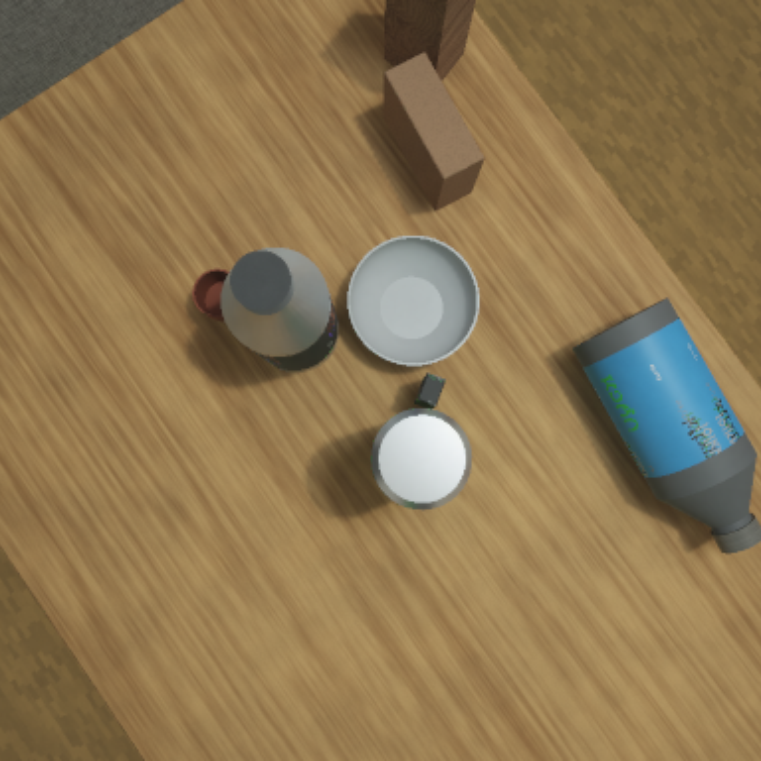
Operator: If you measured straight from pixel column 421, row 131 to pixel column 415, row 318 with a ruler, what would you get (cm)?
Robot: ~12.6 centimetres
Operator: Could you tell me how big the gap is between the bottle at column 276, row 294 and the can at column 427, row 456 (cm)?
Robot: ~6.2 centimetres
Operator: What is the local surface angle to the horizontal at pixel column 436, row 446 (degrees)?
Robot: ~0 deg
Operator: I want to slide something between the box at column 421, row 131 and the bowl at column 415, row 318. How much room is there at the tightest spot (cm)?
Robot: ~2.9 centimetres
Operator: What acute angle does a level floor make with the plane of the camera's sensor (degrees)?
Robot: ~5 deg
